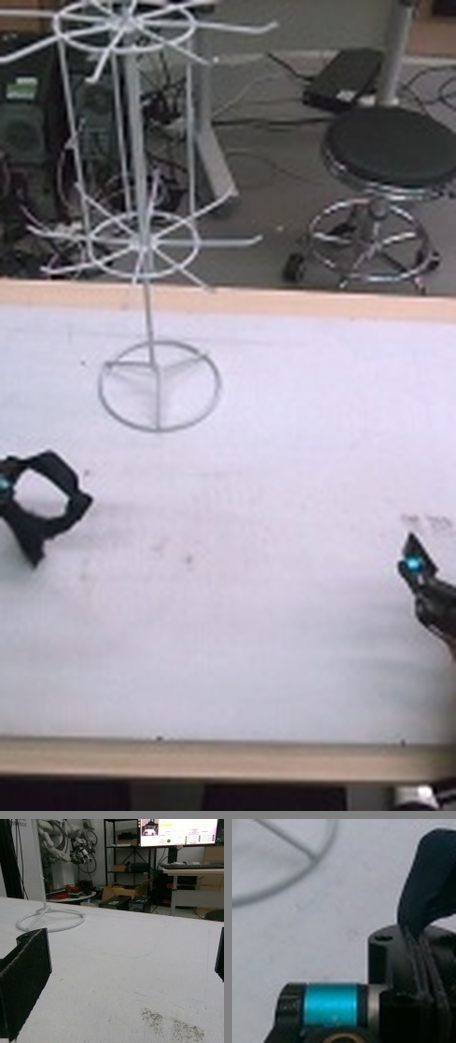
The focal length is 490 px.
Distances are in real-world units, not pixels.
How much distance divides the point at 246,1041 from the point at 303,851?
127 millimetres

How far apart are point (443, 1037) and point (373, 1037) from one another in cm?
1.5

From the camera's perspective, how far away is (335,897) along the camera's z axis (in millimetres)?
290

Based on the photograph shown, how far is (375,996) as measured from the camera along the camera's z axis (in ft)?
0.299

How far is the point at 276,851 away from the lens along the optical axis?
12.74 inches

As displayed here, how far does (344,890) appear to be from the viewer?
29.3cm

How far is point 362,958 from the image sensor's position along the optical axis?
0.853 feet

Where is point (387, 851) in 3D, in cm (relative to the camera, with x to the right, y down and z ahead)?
(2.7, -5.0, 31.0)

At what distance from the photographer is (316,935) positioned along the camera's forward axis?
0.274 m

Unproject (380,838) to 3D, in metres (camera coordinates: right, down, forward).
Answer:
(0.024, -0.060, 0.319)

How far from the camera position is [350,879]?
0.299 m

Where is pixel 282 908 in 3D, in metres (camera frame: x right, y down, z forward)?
(-0.035, -0.013, 0.290)

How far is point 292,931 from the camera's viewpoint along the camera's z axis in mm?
279

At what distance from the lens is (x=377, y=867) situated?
0.989ft
